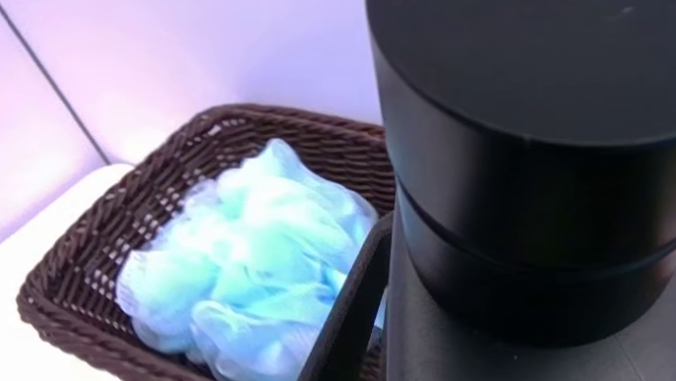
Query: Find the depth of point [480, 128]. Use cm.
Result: 4.7 cm.
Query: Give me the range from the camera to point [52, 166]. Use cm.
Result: 65.9 cm.
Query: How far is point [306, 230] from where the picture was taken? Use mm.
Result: 340 mm.
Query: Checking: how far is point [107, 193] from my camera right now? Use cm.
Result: 44.0 cm.
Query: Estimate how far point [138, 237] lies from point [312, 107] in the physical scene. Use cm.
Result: 14.3 cm.
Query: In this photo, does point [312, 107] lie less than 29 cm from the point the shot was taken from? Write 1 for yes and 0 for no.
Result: 0
